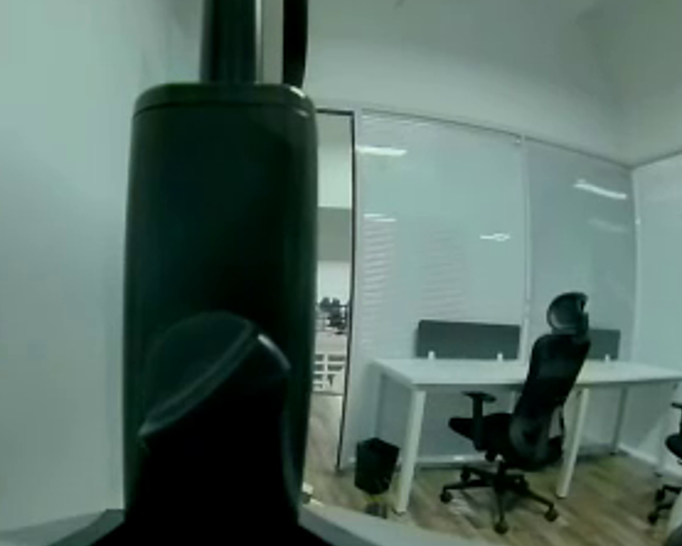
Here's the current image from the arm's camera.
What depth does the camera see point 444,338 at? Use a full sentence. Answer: The range from the camera to point 444,338 is 8.4 ft.
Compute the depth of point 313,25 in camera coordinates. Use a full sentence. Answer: In this image, the depth of point 313,25 is roughly 8.0 ft.
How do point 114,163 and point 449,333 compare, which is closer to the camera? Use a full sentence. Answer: Comparing point 114,163 with point 449,333, the nearer to the camera is point 114,163.
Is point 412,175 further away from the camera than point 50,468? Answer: yes
